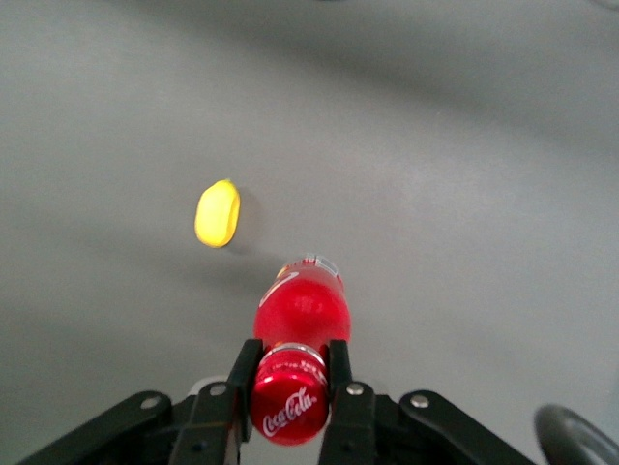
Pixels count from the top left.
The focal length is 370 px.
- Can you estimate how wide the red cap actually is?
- approx. 0.9 inches
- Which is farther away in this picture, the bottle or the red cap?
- the bottle
